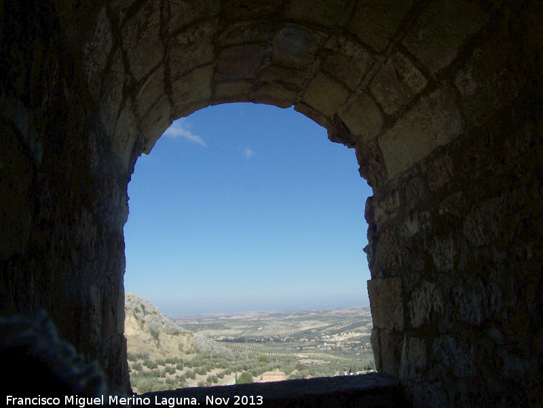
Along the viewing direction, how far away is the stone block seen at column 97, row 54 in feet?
6.6
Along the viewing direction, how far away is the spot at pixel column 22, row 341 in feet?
5.2
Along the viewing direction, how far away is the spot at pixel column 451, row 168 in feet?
7.5
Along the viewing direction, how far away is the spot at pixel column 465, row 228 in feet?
7.3
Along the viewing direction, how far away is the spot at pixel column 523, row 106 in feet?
6.8
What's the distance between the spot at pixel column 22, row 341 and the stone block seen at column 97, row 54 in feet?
4.1
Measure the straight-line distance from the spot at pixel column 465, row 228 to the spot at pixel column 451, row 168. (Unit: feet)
1.0
